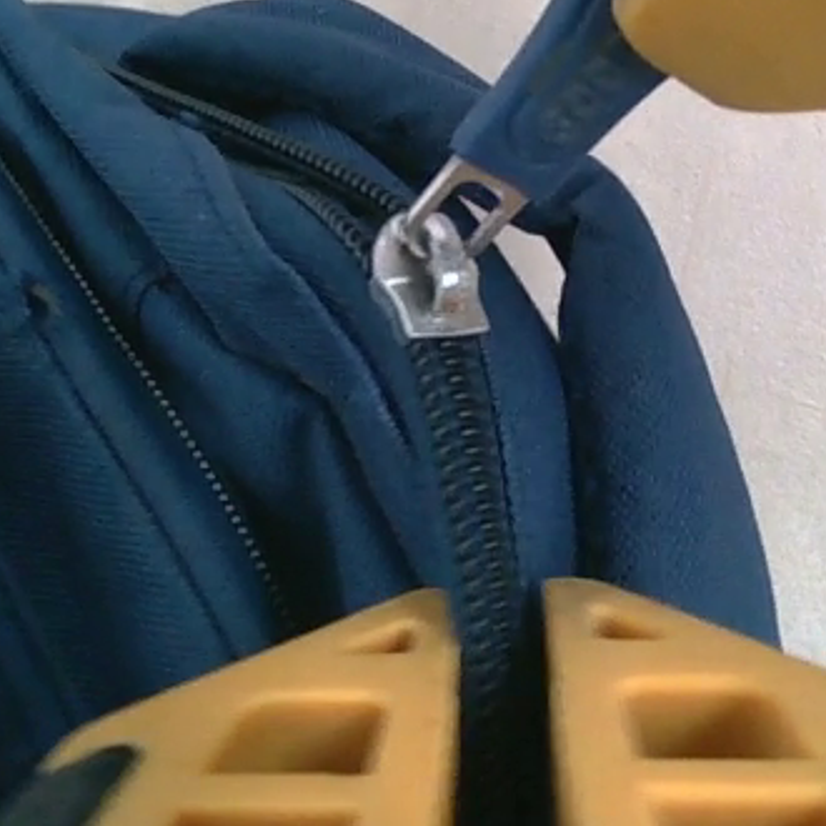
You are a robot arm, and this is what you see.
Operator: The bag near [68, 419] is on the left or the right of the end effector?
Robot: Going by the photo, left.
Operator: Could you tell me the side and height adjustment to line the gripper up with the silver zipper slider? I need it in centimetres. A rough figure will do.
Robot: That's 1 centimetre to the left and 3 centimetres up.
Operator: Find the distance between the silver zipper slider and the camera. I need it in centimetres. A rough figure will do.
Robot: 9 centimetres.
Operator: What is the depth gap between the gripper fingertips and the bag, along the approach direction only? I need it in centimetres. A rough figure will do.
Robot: Roughly 3 centimetres.
